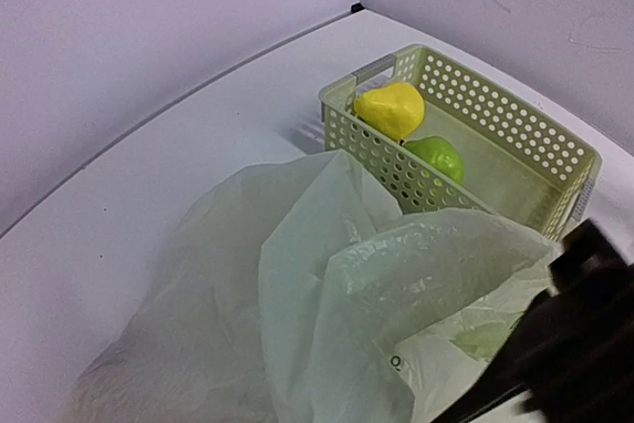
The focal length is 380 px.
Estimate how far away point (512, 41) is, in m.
0.595
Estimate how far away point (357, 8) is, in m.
0.740
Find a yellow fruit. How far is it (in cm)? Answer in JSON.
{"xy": [392, 107], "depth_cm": 40.8}
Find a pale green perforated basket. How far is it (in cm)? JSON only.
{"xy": [529, 171], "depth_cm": 46.7}
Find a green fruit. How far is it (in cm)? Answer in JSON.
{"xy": [434, 151], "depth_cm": 36.9}
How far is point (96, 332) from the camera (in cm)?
30.1
